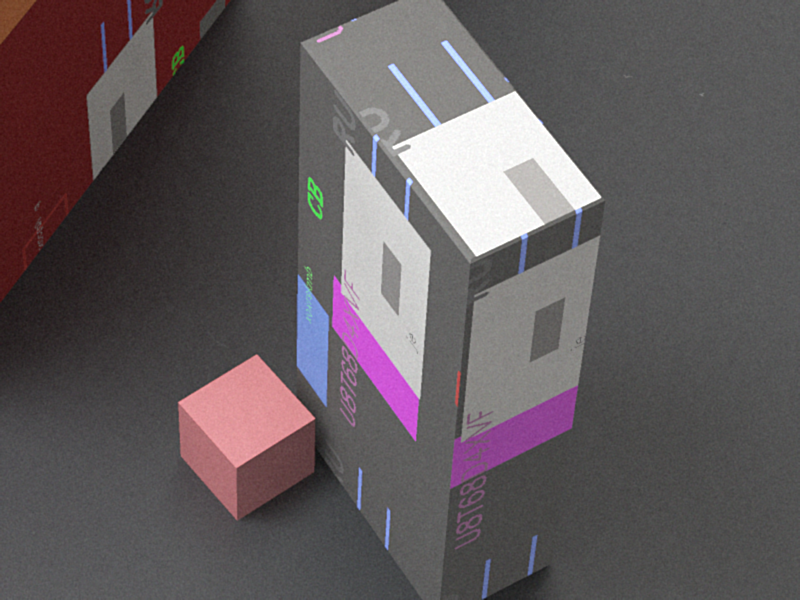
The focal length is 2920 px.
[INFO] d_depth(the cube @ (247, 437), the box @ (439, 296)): 4.6 inches.
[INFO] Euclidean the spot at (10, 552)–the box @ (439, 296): 7.7 inches.
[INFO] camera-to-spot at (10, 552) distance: 34.8 inches.
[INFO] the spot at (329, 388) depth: 34.3 inches.
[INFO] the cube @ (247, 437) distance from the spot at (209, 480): 1.1 inches.
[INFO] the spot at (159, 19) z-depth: 38.0 inches.
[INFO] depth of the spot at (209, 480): 35.2 inches.
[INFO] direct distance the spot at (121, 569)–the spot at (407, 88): 7.9 inches.
